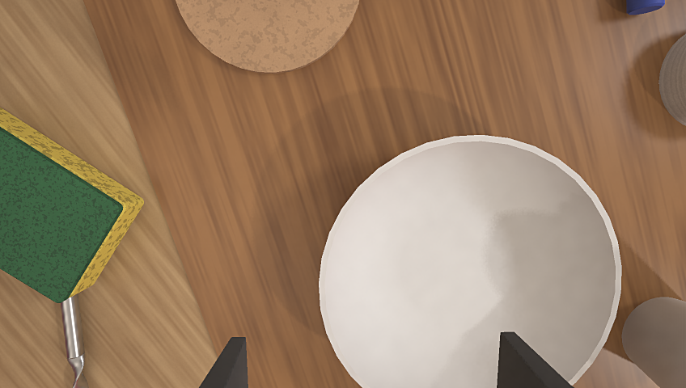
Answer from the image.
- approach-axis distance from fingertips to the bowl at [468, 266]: 12.1 cm
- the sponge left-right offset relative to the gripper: 15.2 cm to the left
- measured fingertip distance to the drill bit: 21.2 cm
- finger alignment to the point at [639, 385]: 17.9 cm to the right, 9.4 cm down
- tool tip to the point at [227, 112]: 16.6 cm
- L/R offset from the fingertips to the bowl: 6.9 cm to the right
